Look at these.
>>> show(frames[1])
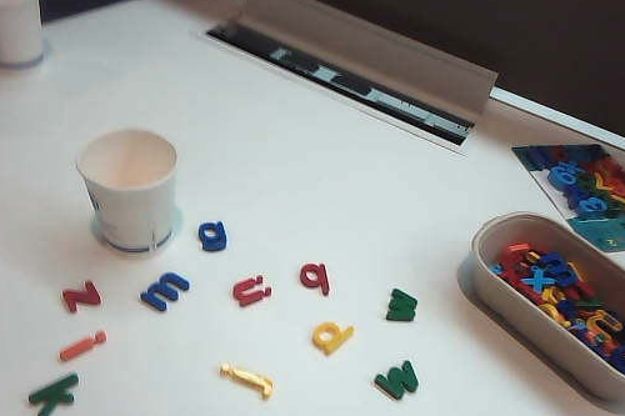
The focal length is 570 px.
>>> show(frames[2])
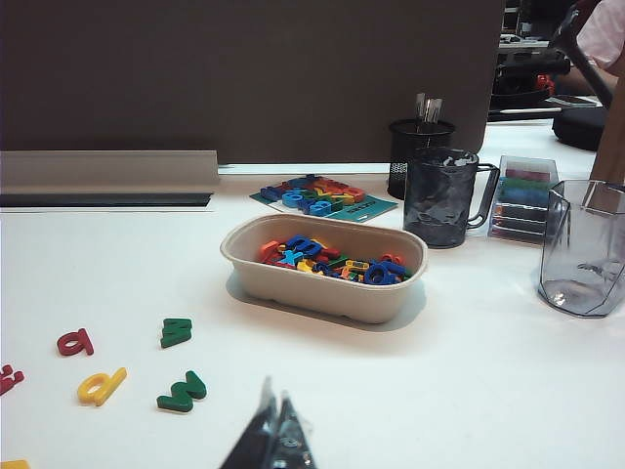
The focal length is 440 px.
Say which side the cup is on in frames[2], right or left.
Right
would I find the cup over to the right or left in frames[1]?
Left
